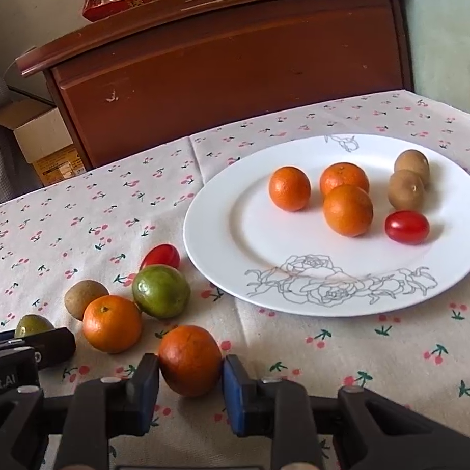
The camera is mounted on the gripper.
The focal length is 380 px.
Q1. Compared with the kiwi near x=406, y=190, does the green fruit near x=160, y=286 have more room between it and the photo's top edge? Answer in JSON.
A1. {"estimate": "yes"}

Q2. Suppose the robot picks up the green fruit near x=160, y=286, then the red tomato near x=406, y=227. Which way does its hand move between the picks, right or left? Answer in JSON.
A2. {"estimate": "right"}

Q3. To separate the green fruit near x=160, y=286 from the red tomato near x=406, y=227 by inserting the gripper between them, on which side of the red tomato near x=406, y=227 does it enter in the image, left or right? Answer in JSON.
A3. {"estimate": "left"}

